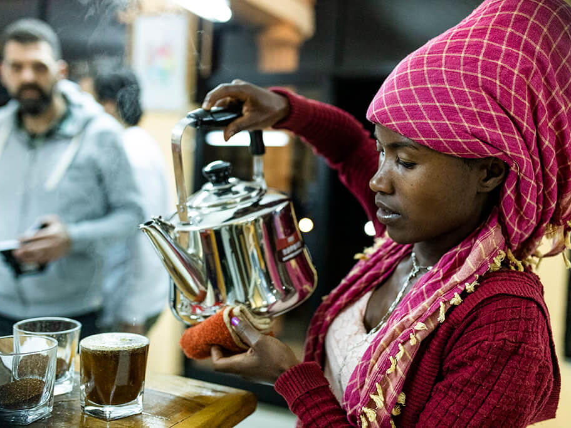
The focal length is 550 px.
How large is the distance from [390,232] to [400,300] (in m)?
0.14

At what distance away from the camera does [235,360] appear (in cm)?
84

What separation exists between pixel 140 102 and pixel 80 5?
0.49m

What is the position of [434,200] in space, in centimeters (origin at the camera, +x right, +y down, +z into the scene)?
(21, -2, 77)

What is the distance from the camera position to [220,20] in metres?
2.70

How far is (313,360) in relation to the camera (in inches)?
39.2

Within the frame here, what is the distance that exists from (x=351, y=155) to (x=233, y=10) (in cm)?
173

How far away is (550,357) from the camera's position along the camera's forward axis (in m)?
0.71

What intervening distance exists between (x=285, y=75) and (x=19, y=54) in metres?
1.16

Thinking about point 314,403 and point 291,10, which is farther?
point 291,10

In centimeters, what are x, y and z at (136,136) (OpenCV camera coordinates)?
(-63, -33, 234)

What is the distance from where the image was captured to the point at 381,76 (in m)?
2.37

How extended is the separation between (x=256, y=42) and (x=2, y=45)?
1.18 meters

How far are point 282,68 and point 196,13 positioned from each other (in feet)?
1.75

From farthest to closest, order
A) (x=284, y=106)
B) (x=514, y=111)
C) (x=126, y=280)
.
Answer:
1. (x=126, y=280)
2. (x=284, y=106)
3. (x=514, y=111)

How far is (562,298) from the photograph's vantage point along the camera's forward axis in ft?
6.83

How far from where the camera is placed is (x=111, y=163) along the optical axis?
6.43 ft

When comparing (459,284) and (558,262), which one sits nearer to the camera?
(459,284)

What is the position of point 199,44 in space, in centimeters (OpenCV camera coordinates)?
(-44, -86, 279)

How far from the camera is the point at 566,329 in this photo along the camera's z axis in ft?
6.69

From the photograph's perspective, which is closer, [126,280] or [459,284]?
[459,284]

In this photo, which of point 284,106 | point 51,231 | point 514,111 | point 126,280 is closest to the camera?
point 514,111

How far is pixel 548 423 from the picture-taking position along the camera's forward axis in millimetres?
1316
